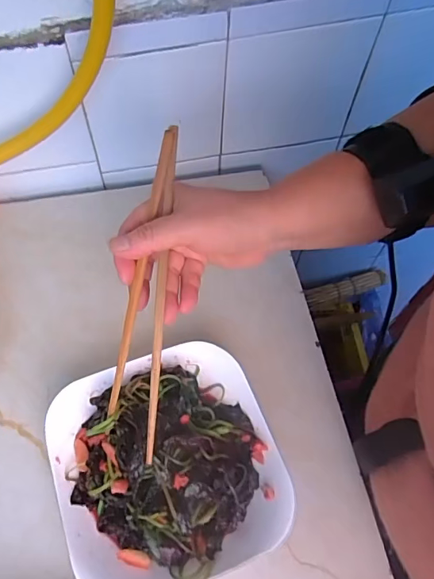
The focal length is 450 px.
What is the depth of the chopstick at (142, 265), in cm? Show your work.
Edges: (177, 126), (113, 412)
True size ≈ 22.5 cm
Apparent size = sqrt((177 - 113)^2 + (412 - 126)^2) = 293 px
Distance from the camera = focal length * true size / apparent size = 450 * 22.5 / 293 = 34.6 cm
